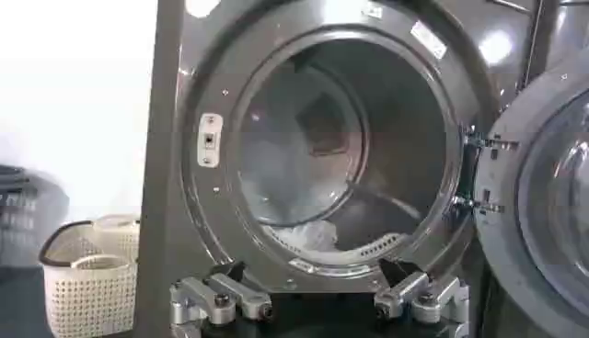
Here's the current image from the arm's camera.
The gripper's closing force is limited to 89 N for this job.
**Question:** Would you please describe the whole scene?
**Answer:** A grey front-loading laundry machine stands with its round door swung open to the right, and some whitish material lies at the bottom of the drum. A pale woven-look basket sits to the left, with a darker basket partly visible at the edge. Metal gripper parts with black pieces are at the bottom of the view.

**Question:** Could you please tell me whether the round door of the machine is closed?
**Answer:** No, the door is open.

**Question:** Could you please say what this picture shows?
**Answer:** It shows an open front-loading laundry machine with some whitish material inside its drum, and a gripper in front of it.

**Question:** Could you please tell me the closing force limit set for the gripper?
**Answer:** 89 N

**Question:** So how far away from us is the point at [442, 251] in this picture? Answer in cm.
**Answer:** 22.6 centimeters

